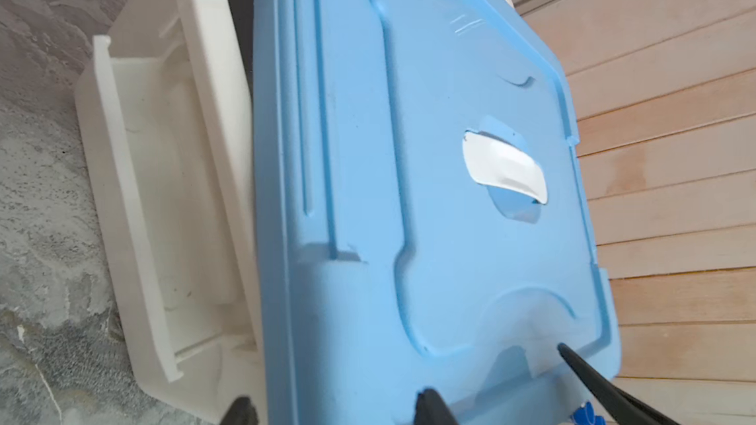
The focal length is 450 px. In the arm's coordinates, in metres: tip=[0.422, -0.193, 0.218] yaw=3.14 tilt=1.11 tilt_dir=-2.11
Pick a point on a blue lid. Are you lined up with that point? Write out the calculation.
Blue lid: pixel (400, 98)
Where the gripper would land, going straight down: (39, 394)
Gap right in the image ≈ 0.051 m
Gap up in the image ≈ 0.100 m
Image right, in the arm's axes = (cos(yaw), sin(yaw)) = (cos(3.14), sin(3.14)) = (-1.000, 0.002)
Image up, in the arm's axes = (-sin(yaw), cos(yaw)) = (-0.002, -1.000)
Move = gap right × image right + gap up × image up = 0.051 × (-1.000, 0.002) + 0.100 × (-0.002, -1.000) = (-0.051, -0.100) m
Target = tip + move = (0.422, -0.193) + (-0.051, -0.100) = (0.371, -0.293) m
Distance to move = √((-0.051)² + (-0.100)²) = 0.112 m
Lined up (within 0.02 m)? 0.112 ≥ 0.02, so no
